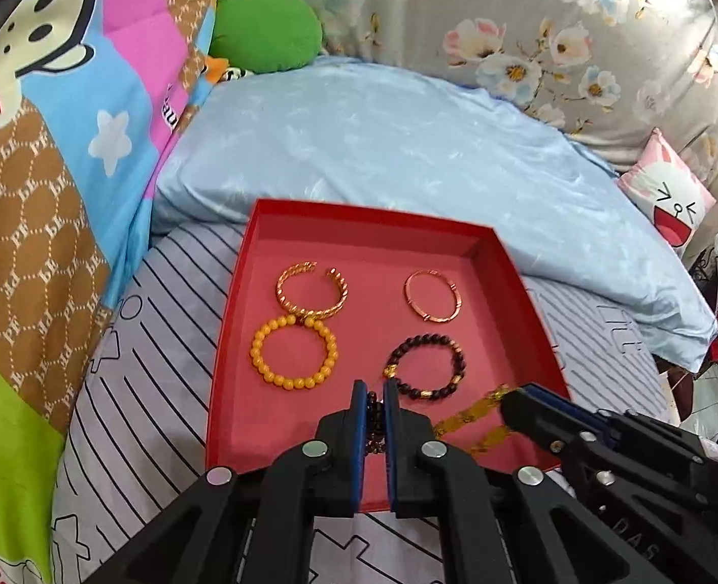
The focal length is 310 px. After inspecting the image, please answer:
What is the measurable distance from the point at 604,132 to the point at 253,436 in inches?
52.87

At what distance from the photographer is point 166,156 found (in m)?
0.296

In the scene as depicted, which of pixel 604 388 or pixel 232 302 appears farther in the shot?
pixel 604 388

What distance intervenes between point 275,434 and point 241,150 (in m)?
0.312

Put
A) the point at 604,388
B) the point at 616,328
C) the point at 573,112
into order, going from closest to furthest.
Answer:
the point at 604,388 < the point at 616,328 < the point at 573,112

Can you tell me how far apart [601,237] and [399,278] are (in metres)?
0.416

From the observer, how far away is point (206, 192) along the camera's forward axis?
28.5 cm

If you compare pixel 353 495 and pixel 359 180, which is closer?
pixel 353 495

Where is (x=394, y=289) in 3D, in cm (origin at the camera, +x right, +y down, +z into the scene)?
(3.2, -0.2, 28.4)

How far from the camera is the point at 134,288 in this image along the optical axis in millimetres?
232

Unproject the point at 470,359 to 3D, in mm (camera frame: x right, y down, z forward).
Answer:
(95, 57, 249)

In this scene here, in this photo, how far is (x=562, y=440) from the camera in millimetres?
94

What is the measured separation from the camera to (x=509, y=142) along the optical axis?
605 millimetres

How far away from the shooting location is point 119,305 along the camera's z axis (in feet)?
0.723

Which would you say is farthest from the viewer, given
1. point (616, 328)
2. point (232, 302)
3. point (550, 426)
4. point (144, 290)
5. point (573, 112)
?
point (573, 112)

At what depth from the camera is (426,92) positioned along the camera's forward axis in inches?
28.19

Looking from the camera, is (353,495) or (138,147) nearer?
(353,495)

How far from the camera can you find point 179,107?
0.311 metres

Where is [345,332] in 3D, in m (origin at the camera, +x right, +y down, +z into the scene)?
(-0.010, 0.032, 0.245)

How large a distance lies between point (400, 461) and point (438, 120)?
64.4 cm

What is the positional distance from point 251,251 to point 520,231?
30.8cm

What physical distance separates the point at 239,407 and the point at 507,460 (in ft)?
0.659

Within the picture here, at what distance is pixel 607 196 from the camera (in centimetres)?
63.5
